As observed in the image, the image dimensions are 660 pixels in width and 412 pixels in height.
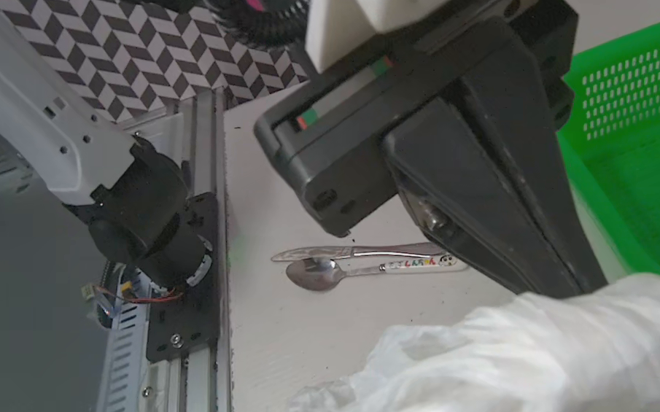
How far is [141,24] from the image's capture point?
697 mm

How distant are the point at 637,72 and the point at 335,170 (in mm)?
462

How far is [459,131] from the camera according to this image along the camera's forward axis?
126 millimetres

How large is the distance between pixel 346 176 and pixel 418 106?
0.088 feet

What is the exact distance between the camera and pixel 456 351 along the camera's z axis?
8.9 cm

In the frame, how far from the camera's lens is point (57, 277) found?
63.5 cm

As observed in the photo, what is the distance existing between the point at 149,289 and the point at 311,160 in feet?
1.528

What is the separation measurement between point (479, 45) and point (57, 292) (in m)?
0.619

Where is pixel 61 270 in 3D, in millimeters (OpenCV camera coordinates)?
(-318, 76, 640)

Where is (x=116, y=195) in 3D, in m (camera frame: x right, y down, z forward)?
(-0.177, -0.007, 0.447)

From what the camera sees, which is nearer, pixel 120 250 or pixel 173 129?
pixel 120 250

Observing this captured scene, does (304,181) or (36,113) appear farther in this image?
(36,113)

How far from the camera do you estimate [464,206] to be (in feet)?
0.405

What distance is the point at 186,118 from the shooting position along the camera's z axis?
29.30 inches

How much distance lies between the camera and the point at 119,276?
0.579m

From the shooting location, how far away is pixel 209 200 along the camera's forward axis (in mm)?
612

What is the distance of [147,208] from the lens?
466mm

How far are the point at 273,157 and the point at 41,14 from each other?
67.8cm

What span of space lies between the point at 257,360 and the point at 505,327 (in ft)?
1.369

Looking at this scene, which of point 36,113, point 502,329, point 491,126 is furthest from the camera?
point 36,113

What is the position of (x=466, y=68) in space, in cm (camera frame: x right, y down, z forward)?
(3.7, -3.4, 12.7)

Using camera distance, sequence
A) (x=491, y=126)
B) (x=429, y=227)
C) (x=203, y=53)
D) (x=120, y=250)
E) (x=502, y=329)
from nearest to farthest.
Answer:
1. (x=502, y=329)
2. (x=491, y=126)
3. (x=429, y=227)
4. (x=120, y=250)
5. (x=203, y=53)

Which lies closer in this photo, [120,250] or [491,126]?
[491,126]
